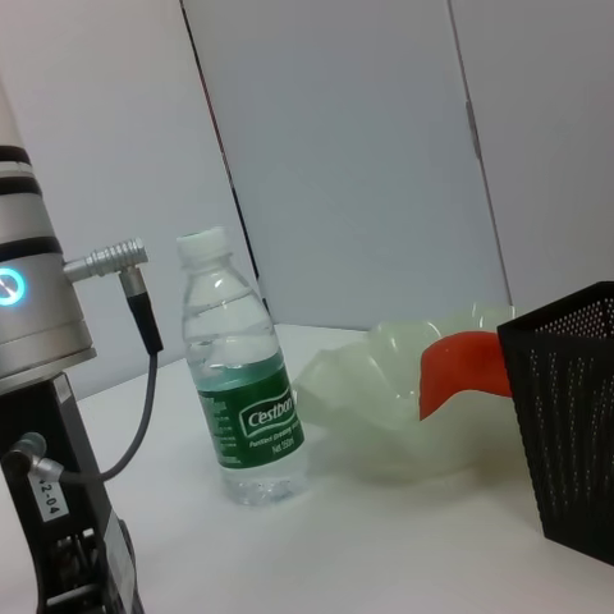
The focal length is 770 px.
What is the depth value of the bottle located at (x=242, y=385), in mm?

That's 476 millimetres.

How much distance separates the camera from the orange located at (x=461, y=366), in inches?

Its depth is about 18.6 inches.

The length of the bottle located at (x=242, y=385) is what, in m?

I'd put the bottle located at (x=242, y=385) at 0.176 metres.

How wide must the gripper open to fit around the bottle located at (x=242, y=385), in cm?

5.8 centimetres

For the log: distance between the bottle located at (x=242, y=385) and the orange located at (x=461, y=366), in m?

That's roughly 0.134 metres.

